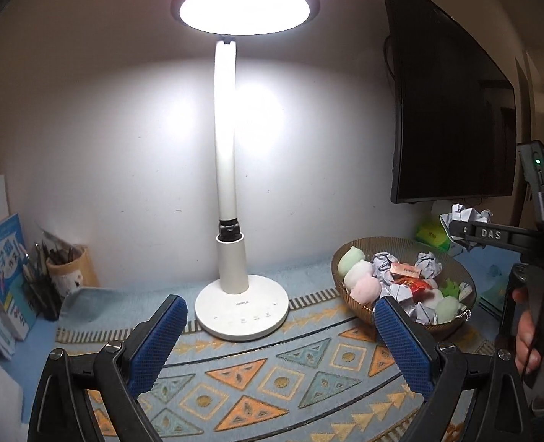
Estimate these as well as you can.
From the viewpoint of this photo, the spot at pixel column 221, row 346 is 29.7 cm away.
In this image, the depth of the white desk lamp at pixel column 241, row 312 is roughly 34.6 cm.
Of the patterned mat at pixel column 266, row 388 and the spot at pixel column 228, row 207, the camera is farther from the spot at pixel column 228, row 207.
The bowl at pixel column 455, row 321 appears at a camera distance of 21.7 cm.
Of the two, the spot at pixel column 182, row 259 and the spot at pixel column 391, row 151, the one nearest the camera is the spot at pixel column 182, row 259.
